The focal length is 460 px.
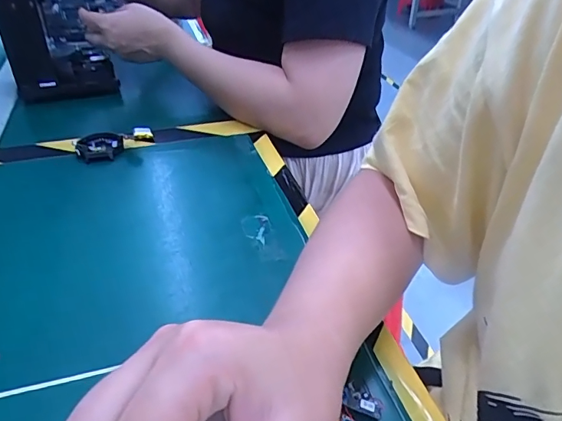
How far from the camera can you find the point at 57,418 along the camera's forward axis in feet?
0.840

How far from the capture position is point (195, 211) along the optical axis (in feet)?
1.386

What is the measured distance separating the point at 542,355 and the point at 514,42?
0.513ft

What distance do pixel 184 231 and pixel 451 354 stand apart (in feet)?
0.809

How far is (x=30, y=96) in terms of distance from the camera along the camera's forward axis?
0.612 meters

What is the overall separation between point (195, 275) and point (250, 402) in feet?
0.692

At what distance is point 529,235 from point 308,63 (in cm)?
33.6

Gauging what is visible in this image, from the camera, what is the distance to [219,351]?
0.154 m

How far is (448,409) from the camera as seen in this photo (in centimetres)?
34.3

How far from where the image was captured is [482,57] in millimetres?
250

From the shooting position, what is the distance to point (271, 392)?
159 millimetres

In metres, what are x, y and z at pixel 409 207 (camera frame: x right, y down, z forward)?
(0.086, -0.002, 0.305)

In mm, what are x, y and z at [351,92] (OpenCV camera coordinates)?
(84, -141, 544)

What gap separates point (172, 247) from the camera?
0.380 meters

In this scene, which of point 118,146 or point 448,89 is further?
point 118,146

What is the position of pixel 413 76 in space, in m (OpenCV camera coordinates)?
(0.087, -0.089, 0.301)

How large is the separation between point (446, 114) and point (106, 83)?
1.706 ft

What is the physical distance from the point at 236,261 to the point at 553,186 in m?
0.232

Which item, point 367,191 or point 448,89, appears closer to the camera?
point 448,89

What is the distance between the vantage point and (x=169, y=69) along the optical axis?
24.28 inches

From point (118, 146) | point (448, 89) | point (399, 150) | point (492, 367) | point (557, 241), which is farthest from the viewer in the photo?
point (118, 146)

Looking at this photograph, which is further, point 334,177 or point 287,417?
point 334,177

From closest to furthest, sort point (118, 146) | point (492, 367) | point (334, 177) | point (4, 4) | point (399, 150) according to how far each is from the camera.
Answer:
point (492, 367)
point (399, 150)
point (118, 146)
point (4, 4)
point (334, 177)
